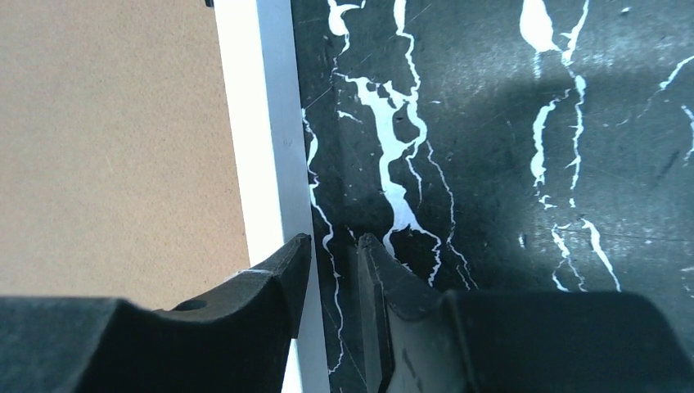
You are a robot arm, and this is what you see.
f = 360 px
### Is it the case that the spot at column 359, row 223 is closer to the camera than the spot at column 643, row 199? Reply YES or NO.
NO

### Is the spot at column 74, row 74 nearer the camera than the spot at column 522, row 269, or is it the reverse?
The spot at column 522, row 269

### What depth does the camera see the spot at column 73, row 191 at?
9.0 in

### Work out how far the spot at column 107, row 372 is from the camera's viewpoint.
1.4 in

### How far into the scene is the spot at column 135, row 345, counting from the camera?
1.6 in

